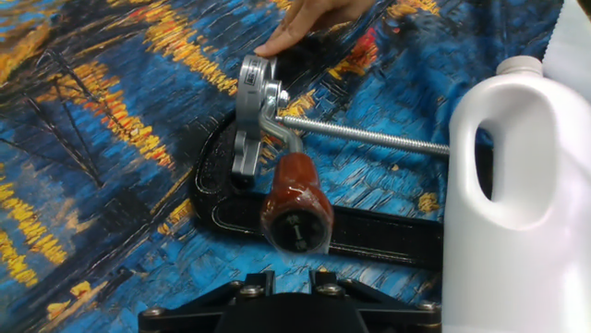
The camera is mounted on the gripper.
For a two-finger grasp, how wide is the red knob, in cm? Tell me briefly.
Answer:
3.6 cm or so.
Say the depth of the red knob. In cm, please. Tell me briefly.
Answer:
21.9 cm, roughly.
